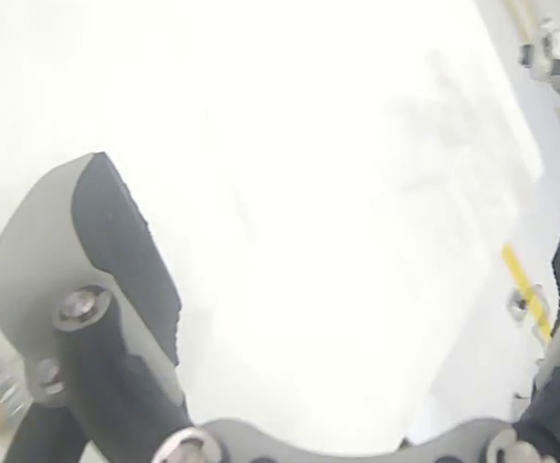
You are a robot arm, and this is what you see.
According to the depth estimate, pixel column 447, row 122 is 56 cm from the camera.
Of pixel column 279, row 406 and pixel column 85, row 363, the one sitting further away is pixel column 279, row 406.
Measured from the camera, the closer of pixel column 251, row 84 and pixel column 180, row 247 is pixel column 180, row 247.
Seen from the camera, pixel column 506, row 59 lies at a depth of 240 cm.
